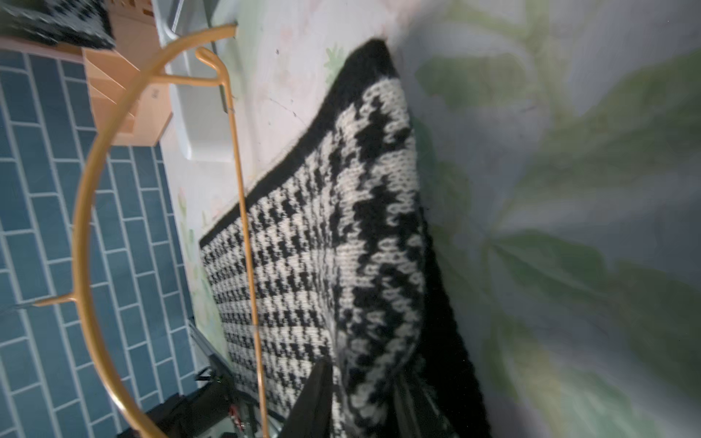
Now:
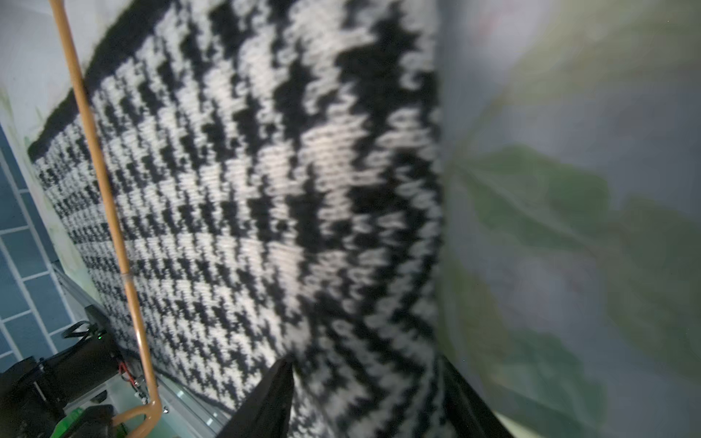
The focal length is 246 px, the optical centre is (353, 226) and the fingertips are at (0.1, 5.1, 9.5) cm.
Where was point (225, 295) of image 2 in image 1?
[329, 339]
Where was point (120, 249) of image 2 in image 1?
[253, 306]
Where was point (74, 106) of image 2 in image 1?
[237, 213]
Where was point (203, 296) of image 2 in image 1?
[312, 338]
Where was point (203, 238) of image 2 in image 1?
[313, 295]
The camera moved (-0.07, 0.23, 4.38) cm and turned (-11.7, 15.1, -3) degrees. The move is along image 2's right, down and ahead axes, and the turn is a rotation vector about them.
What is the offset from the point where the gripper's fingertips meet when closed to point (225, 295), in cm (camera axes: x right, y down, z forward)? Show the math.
Same point in image 1: (329, 339)
Lens distortion: small
Corrected for the turn = (329, 339) rotated by (11.7, -15.1, 3) degrees = (259, 284)
Parallax in x = 259 - 225 = 34 px
Pixels from centre = 259 - 353 = -94 px
Depth = (focal length × move right - pixels from centre × move ahead) / parallax = (246 × (-0.07) - (-94) × 4.38) / 34 = (-17.22 - (-411.72)) / 34 = 394.5 / 34 = 11.6 cm
Right of the camera ≈ -6.1 cm
Down from the camera ≈ 3.0 cm
Offset = (right, down, depth) - fingertips = (-6.1, 3.0, 11.6) - (0.1, 5.1, 9.5) = (-6.2, -2.1, 2.1) cm
Between the fingers? no
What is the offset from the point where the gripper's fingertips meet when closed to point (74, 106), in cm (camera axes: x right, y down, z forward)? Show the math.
Same point in image 1: (237, 213)
Lens distortion: small
Corrected for the turn = (237, 213) rotated by (11.7, -15.1, 3) degrees = (139, 144)
Parallax in x = 139 - 74 = 65 px
Pixels from centre = 139 - 353 = -214 px
Depth = (focal length × move right - pixels from centre × move ahead) / parallax = (246 × (-0.07) - (-214) × 4.38) / 65 = (-17.22 - (-937.32)) / 65 = 920.1 / 65 = 14.2 cm
Right of the camera ≈ -16.2 cm
Down from the camera ≈ -6.5 cm
Offset = (right, down, depth) - fingertips = (-16.2, -6.5, 14.2) - (0.1, 5.1, 9.5) = (-16.3, -11.6, 4.7) cm
Between the fingers? no
